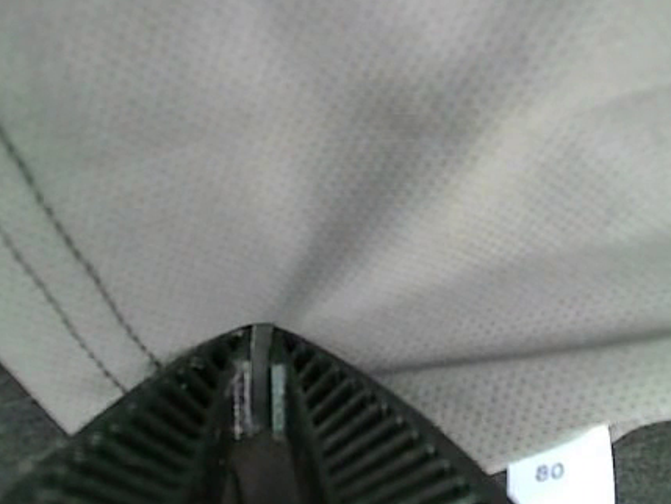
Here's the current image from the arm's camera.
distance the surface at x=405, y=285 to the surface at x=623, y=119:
0.05 m
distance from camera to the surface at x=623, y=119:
0.12 m
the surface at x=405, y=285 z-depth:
0.13 m
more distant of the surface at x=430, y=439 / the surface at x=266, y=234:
the surface at x=266, y=234
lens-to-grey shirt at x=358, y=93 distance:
0.12 m
